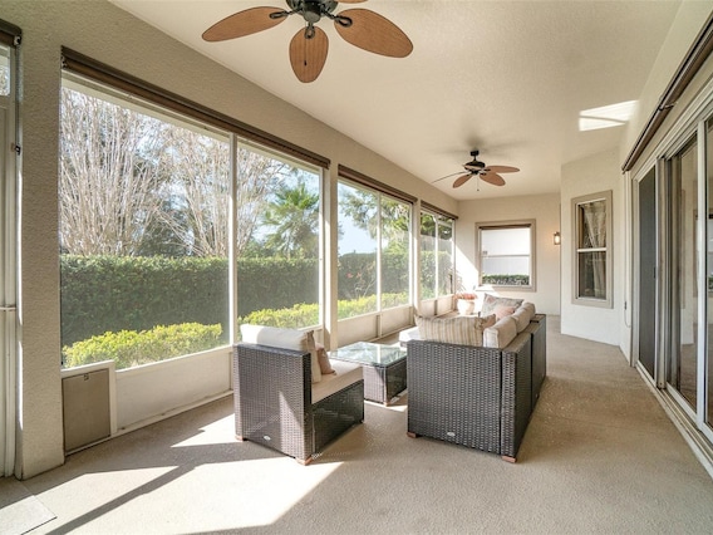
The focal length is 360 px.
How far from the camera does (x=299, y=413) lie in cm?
229

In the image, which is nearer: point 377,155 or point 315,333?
point 315,333

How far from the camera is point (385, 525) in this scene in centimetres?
171

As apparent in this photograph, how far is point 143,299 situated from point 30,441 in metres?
1.09

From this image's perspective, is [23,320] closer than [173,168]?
Yes

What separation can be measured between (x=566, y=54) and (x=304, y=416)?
349 centimetres

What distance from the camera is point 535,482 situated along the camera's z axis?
2.03m

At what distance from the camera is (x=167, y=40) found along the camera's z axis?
294 centimetres

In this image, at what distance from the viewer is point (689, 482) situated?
2011 millimetres

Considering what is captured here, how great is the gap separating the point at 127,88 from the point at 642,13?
3.71 m

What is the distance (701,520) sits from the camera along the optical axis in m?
1.71

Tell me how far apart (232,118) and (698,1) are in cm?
349

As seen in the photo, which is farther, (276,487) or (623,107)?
(623,107)

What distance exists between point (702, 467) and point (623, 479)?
0.55 m

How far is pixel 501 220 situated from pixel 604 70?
634cm

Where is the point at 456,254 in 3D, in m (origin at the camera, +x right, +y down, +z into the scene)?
(2.73, -0.36, 9.89)

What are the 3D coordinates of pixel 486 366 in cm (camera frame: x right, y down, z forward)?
(83, 63, 231)

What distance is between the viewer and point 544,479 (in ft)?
6.78

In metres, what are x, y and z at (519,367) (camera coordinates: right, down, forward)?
(1.06, 0.65, 2.36)

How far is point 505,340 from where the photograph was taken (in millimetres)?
2428

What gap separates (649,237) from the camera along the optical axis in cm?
370

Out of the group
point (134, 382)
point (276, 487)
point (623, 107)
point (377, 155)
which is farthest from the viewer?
point (377, 155)

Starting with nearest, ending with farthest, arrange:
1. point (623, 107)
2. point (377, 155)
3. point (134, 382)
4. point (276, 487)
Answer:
point (276, 487)
point (134, 382)
point (623, 107)
point (377, 155)
